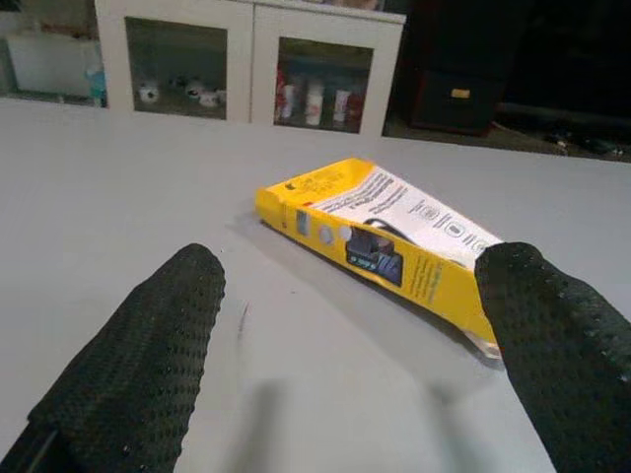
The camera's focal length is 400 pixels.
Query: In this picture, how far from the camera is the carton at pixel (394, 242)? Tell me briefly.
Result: It's about 0.229 m away.
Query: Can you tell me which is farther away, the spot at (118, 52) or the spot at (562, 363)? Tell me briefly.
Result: I'd go with the spot at (118, 52).
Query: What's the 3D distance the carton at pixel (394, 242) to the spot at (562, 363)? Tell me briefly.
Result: That's roughly 0.161 m.
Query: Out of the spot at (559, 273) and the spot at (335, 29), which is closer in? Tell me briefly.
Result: The spot at (559, 273) sits closer.
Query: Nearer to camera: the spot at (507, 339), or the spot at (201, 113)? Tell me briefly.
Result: Should be the spot at (507, 339).
